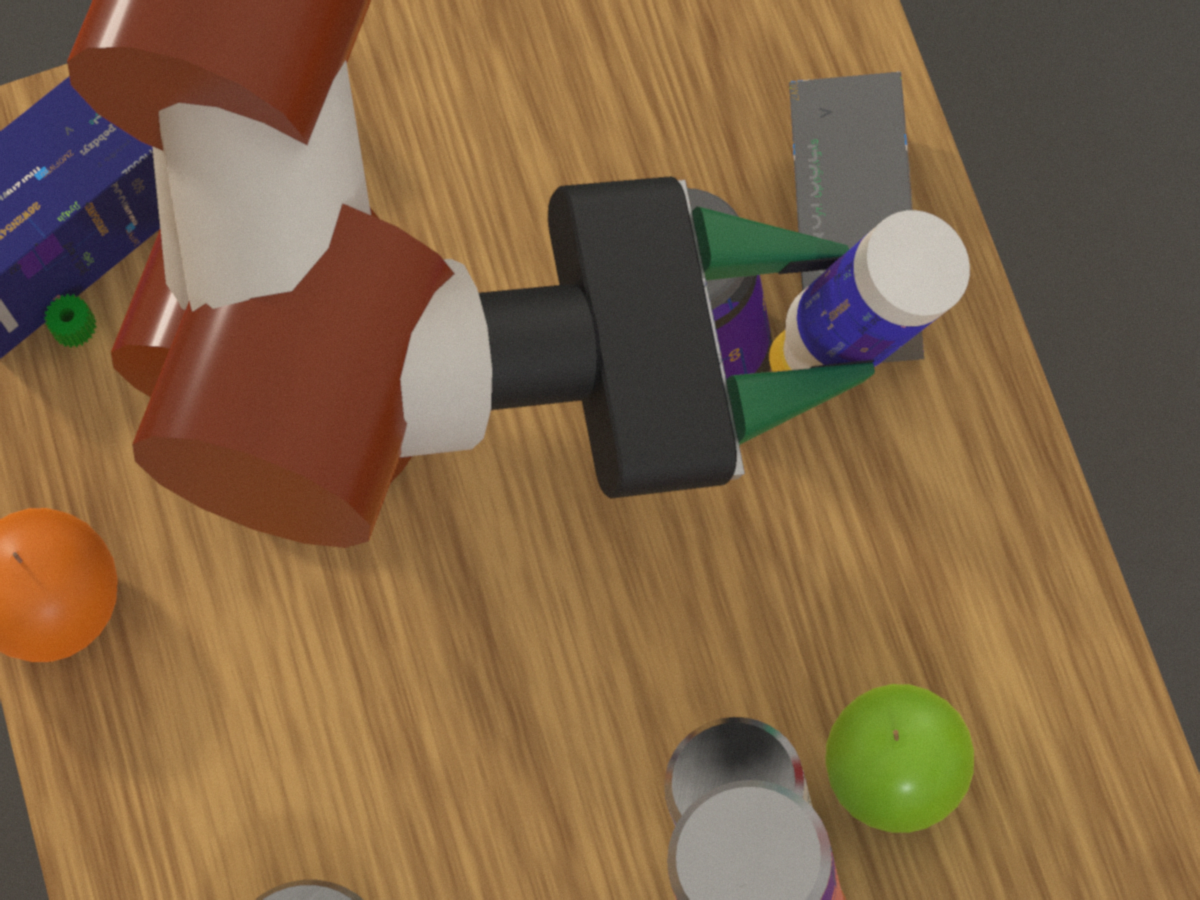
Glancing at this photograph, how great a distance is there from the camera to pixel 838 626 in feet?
5.839

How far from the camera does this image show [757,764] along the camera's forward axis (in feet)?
5.350

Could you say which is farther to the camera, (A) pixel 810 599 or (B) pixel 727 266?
(A) pixel 810 599

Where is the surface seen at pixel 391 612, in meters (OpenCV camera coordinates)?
(-0.109, 0.085, 1.813)

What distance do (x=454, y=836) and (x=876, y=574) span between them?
25.4cm

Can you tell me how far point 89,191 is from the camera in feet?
6.055

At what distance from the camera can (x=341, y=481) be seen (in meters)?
1.365

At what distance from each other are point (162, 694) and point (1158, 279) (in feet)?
3.291

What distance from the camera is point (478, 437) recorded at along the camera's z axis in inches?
55.96

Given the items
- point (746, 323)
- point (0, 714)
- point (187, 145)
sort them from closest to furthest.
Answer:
point (187, 145), point (746, 323), point (0, 714)

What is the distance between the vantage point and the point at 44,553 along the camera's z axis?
1771mm

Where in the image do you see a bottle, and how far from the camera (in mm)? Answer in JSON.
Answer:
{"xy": [875, 295], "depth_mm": 1430}

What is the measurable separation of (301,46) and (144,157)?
507 mm

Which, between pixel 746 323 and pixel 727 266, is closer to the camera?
pixel 727 266

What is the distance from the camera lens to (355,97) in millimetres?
1929

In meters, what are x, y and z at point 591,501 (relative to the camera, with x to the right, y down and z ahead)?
(-0.004, 0.027, 1.822)

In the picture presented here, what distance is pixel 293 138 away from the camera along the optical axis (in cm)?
137.1

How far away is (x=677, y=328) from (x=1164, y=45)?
1.252m
